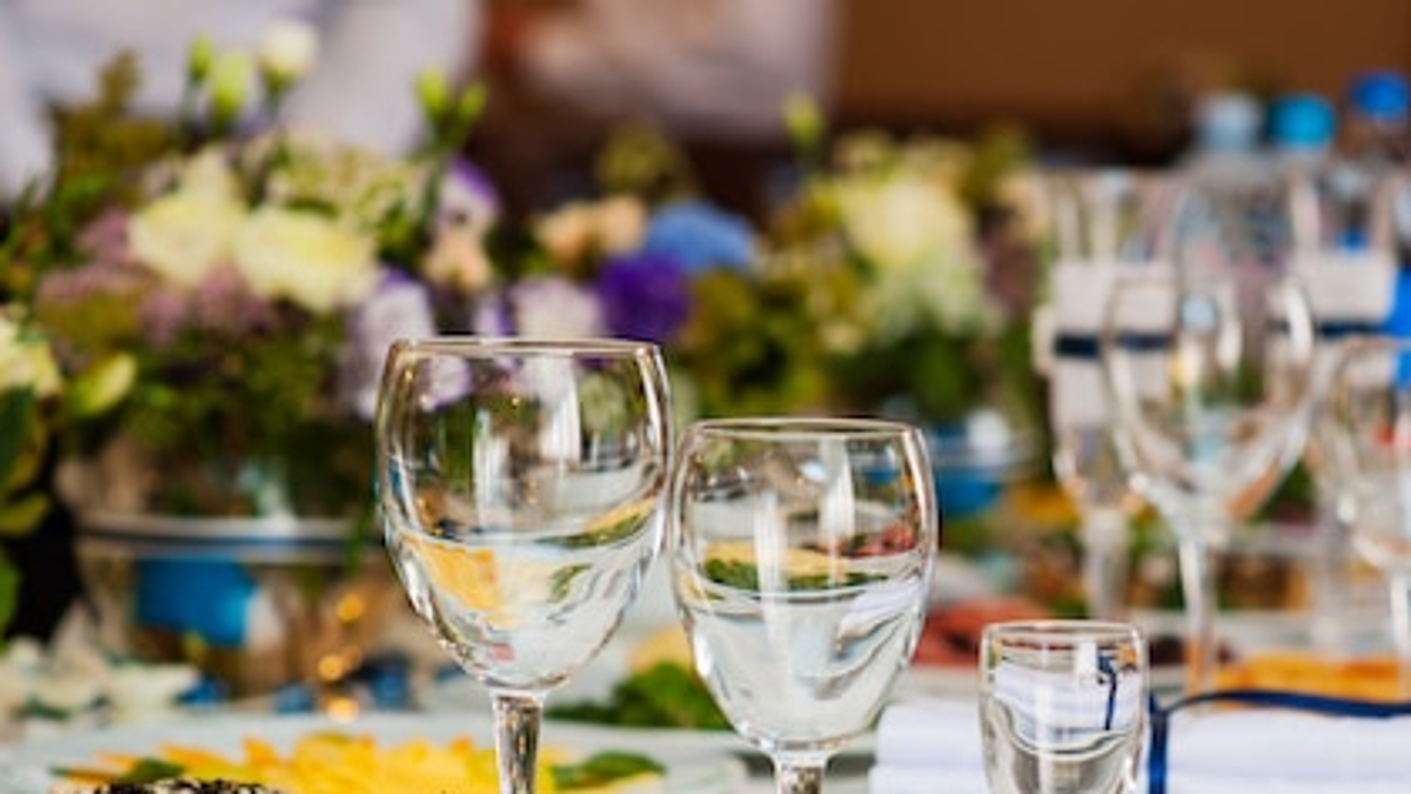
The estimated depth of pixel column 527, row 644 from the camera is 4.9 ft.
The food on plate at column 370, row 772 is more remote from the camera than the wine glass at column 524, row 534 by 0.9 ft.
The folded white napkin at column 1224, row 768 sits 5.7 ft from the camera.
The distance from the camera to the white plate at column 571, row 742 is 6.2 ft.
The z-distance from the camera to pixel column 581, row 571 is 4.8 ft.
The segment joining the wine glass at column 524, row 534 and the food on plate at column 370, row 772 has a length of 0.9 ft.
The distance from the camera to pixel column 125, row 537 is 6.9 ft.
